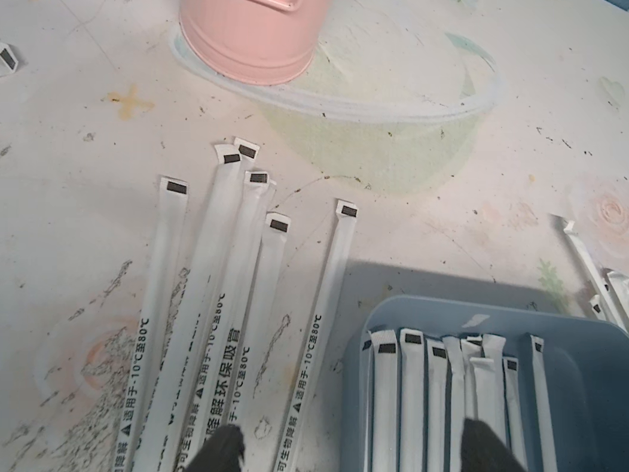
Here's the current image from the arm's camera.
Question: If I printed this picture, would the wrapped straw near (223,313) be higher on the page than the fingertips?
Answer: Yes.

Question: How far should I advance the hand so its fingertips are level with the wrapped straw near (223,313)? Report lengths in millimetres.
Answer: Counting only the direction the gripper points, the wrapped straw near (223,313) is ahead of the jaw tips by 95 millimetres.

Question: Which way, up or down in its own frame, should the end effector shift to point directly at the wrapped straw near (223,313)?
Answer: In gripper coordinates, the vertical direction toward the wrapped straw near (223,313) is down.

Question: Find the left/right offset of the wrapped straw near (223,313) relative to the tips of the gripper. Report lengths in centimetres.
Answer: The left-right offset of the wrapped straw near (223,313) with respect to the end effector is 6.3 centimetres left.

